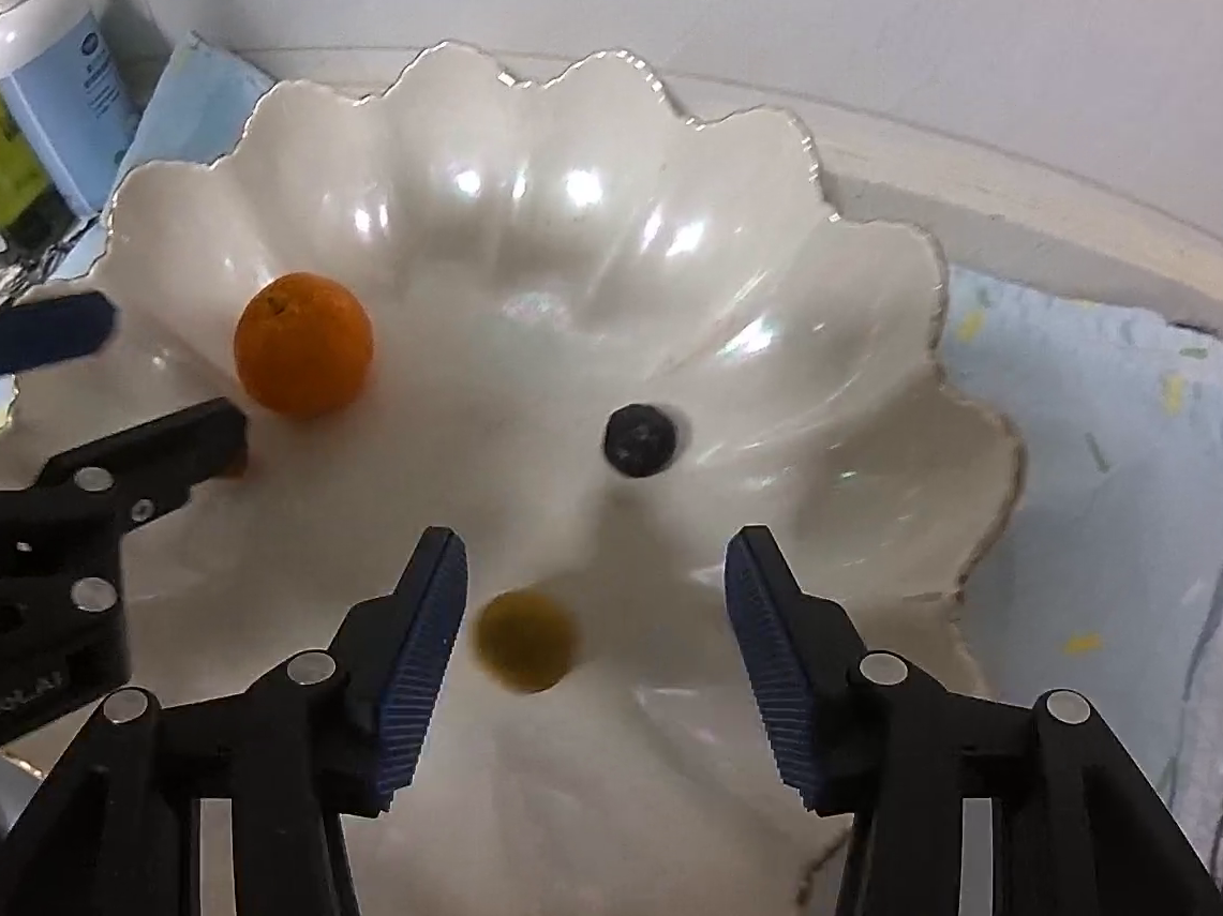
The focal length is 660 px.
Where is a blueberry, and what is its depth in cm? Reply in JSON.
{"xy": [641, 441], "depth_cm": 18.5}
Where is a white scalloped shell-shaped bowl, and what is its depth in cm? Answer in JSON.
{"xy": [855, 313], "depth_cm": 17.2}
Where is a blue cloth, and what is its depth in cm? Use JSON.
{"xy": [1123, 484], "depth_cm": 17.9}
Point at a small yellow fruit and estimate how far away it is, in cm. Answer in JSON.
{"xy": [525, 640], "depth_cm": 15.0}
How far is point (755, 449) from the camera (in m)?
0.184
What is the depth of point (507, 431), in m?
0.203
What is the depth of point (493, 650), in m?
0.150
